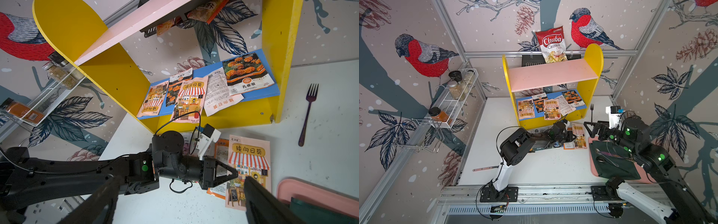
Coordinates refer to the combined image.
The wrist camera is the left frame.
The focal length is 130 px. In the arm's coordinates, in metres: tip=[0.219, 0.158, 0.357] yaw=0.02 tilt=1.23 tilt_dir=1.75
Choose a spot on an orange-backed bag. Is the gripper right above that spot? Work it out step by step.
Orange-backed bag: at (220, 155)
Where the gripper would land: (233, 218)
Gap right in the image ≈ -0.003 m
Gap up in the image ≈ 0.160 m
Image right, in the arm's axes = (cos(yaw), sin(yaw)) = (cos(0.02), sin(0.02)) = (1.000, 0.020)
Image up, in the arm's axes = (-sin(yaw), cos(yaw)) = (-0.020, 1.000)
Move = gap right * image right + gap up * image up = -0.003 * (1.000, 0.020) + 0.160 * (-0.020, 1.000) = (-0.006, 0.160) m
Goal = tip + move = (0.219, 0.158) + (-0.006, 0.160) = (0.213, 0.318) m
Distance to move = sqrt((-0.006)^2 + 0.160^2) = 0.160 m
Lined up (within 0.02 m)? 0.160 >= 0.02, so no
